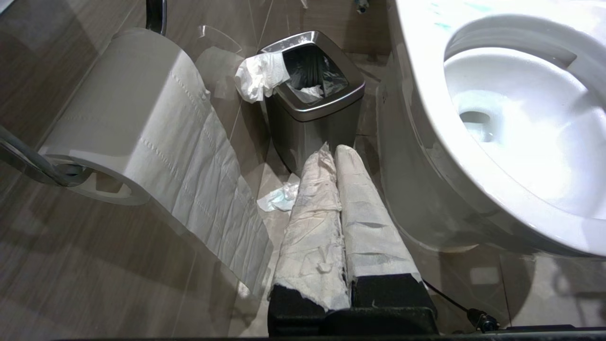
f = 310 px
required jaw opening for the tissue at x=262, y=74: 11 centimeters
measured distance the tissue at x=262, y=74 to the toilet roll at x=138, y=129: 50 centimeters
